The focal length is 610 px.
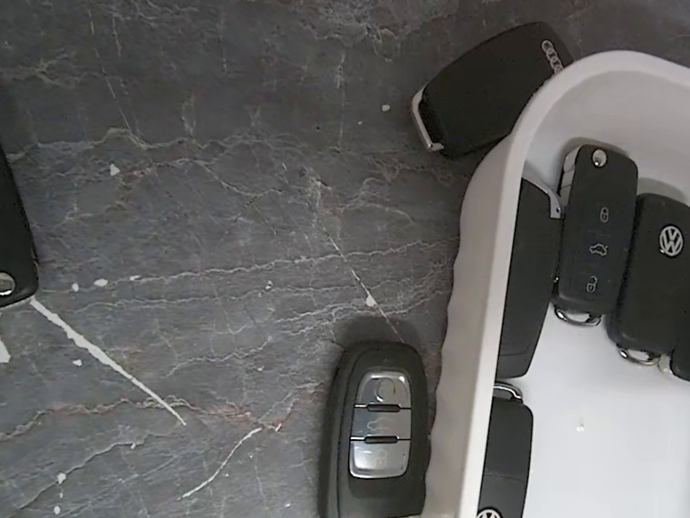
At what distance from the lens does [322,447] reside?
0.23m

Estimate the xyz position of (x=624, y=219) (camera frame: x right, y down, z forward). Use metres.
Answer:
(0.116, -0.016, 0.240)

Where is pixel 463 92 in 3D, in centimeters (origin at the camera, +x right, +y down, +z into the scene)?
(4.6, -5.7, 23.2)

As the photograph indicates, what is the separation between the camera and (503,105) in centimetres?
23.5

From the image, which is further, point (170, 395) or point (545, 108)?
point (170, 395)

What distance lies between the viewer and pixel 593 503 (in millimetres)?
247

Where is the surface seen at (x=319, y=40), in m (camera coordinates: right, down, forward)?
(-0.006, -0.073, 0.239)

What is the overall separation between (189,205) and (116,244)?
2.6 cm

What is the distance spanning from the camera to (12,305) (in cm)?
21.3

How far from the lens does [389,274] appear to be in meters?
0.24

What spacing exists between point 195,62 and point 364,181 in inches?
2.62

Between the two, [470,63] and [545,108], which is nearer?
[545,108]

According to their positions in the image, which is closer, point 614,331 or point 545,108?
point 545,108

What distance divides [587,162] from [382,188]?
8.3cm

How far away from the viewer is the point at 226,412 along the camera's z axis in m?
0.22

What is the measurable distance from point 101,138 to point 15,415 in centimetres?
8.7

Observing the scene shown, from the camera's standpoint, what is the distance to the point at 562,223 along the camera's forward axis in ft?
0.78

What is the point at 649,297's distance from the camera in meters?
0.24

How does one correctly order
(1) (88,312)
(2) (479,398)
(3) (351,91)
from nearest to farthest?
(2) (479,398)
(1) (88,312)
(3) (351,91)

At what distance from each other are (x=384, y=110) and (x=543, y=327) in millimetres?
100

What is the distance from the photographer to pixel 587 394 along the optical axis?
25.0cm

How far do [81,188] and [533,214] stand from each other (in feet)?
0.51

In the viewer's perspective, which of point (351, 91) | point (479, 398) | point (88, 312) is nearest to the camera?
point (479, 398)
